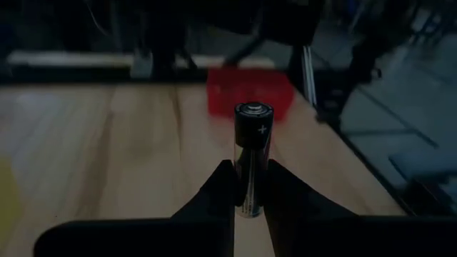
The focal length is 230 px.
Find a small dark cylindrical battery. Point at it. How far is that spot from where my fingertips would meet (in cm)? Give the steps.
Where the fingertips would meet: pixel (251, 171), depth ≈ 11.0 cm
Small dark cylindrical battery: pixel (254, 114), depth ≈ 7.6 cm
Ahead = object depth - fingertip depth = 7.6 - 11.0 = -3.4 cm
Right of the fingertips ≈ -0.2 cm
Down from the fingertips ≈ -2.4 cm
Distance = sqrt(ahead^2 + right^2 + down^2) = sqrt((-3.4)^2 + (-0.2)^2 + (-2.4)^2) = 4.2 cm
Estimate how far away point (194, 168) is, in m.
0.38
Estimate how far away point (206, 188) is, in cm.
7.6
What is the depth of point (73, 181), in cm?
33.0
